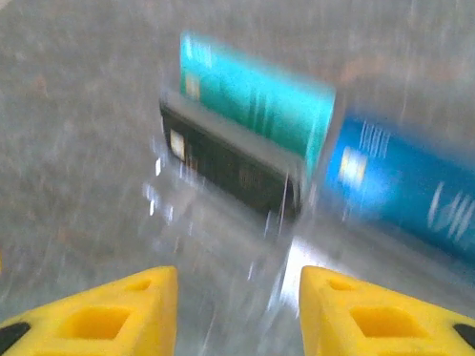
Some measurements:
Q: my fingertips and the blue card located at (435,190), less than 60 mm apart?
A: no
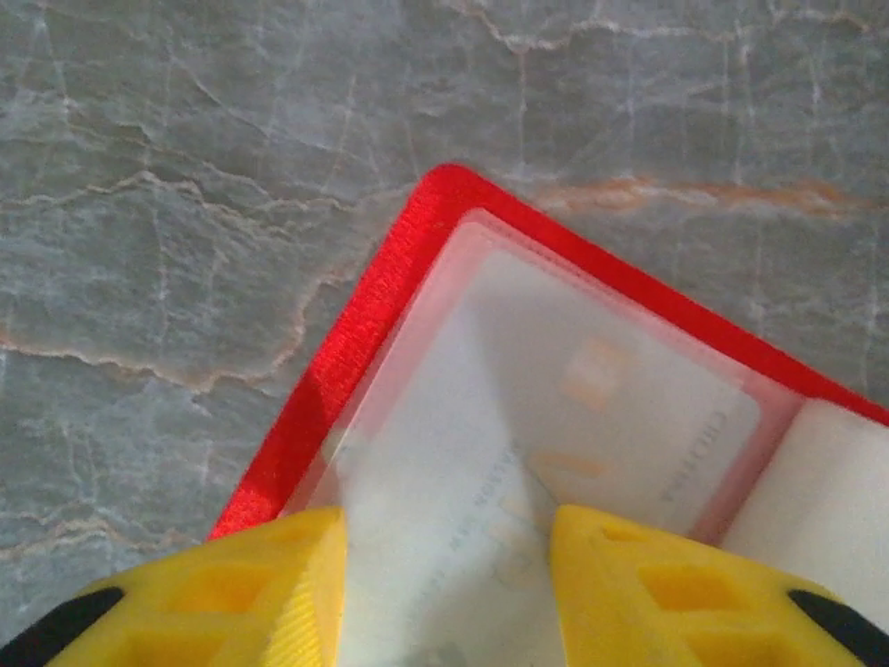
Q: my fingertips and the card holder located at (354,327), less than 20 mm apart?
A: no
